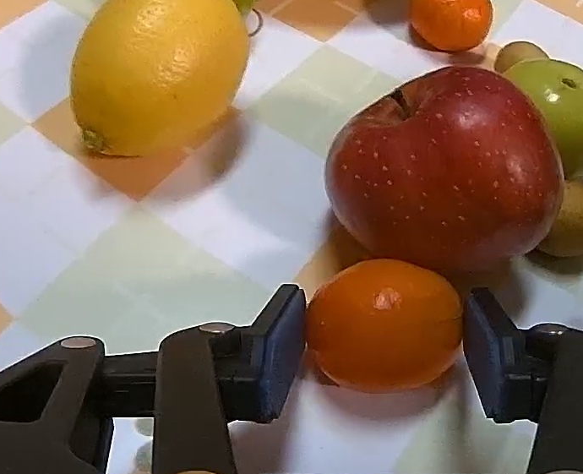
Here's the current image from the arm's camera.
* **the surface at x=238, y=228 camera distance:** 20 centimetres
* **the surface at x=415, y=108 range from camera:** 16 centimetres
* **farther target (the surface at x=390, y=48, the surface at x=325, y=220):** the surface at x=390, y=48
